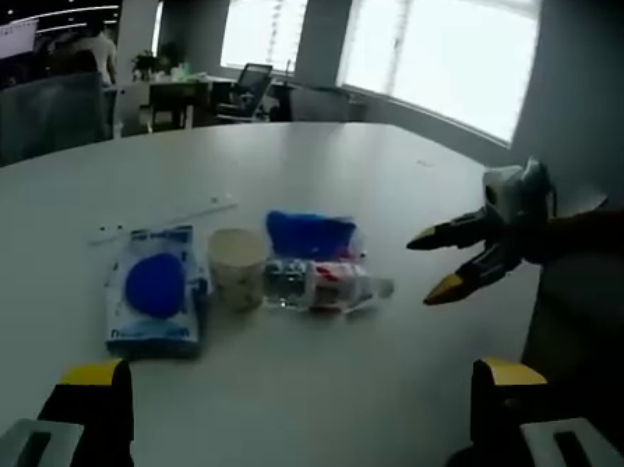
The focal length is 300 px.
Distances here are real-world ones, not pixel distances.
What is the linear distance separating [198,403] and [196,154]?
0.68 meters

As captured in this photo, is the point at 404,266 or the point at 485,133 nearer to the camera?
the point at 404,266

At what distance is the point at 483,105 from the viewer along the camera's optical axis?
66.78 inches

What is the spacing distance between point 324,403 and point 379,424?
0.06 meters

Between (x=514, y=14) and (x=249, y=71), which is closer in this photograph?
(x=514, y=14)

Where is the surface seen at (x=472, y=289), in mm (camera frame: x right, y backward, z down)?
(177, -291, 63)

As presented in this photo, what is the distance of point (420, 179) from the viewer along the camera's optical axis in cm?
83.8

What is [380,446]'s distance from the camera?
227mm

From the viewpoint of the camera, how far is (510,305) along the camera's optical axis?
0.41 meters

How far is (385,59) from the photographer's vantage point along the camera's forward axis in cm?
218.4

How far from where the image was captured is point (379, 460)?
0.21 meters

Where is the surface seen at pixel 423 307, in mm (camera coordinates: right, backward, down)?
(160, -398, 107)

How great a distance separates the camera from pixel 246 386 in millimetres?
270

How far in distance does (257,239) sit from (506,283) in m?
0.45

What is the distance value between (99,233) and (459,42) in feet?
7.77

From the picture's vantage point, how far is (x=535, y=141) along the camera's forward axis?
146.3cm

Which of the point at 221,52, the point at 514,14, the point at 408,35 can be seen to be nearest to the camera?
the point at 514,14

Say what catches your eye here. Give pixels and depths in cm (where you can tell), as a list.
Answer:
- thin white stick [162,220]: 47.9 cm
- paper cup [236,265]: 31.6 cm
- blue-and-white flat packet [155,289]: 33.3 cm
- clear plastic bottle [327,283]
- blue soft pack [309,234]: 42.2 cm
- white round table [344,430]: 24.2 cm
